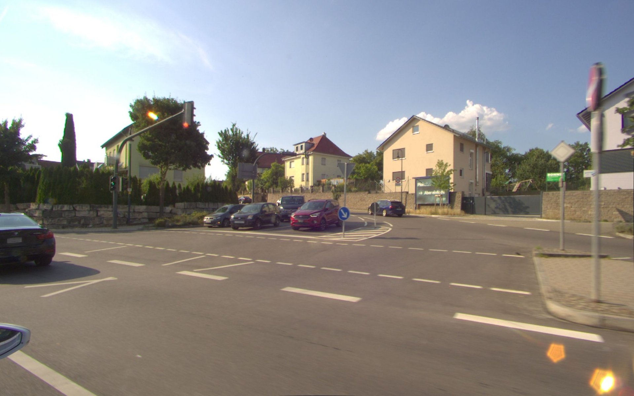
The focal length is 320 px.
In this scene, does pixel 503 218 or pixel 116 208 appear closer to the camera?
pixel 116 208

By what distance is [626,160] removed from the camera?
1024 inches

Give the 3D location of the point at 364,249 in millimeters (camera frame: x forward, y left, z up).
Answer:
(10741, -1569, -1458)

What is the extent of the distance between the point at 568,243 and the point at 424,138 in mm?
28808

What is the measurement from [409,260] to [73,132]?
169ft

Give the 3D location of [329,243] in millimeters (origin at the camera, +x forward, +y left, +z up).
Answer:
(12627, -458, -1457)

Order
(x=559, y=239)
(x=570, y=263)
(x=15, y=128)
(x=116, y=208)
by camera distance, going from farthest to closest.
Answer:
1. (x=15, y=128)
2. (x=116, y=208)
3. (x=559, y=239)
4. (x=570, y=263)

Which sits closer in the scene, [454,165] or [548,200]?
[548,200]

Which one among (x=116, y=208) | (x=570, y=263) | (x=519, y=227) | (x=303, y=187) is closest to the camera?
(x=570, y=263)

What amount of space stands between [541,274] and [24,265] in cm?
1245

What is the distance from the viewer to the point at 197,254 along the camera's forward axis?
9928 millimetres

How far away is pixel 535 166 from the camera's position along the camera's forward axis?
173 ft

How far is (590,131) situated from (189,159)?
38189 millimetres

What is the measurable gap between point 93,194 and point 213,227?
9556mm

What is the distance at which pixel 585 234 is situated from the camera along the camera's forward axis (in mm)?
14924

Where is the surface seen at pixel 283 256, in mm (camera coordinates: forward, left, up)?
(9522, 984, -1489)

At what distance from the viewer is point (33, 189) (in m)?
25.9

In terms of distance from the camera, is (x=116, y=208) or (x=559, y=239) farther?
(x=116, y=208)

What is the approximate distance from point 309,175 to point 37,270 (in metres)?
49.9

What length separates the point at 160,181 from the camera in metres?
26.2

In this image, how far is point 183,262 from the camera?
28.5ft

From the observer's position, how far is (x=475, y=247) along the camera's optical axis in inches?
430

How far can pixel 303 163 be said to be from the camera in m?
58.2
